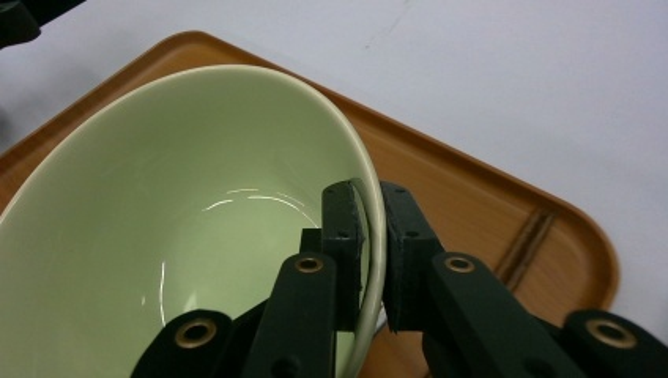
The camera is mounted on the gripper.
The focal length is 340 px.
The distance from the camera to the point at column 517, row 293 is 165 mm.
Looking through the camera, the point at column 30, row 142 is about 278 mm away.
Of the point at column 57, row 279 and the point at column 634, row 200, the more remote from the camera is the point at column 634, row 200.
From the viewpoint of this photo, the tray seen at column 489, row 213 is 188 mm away.
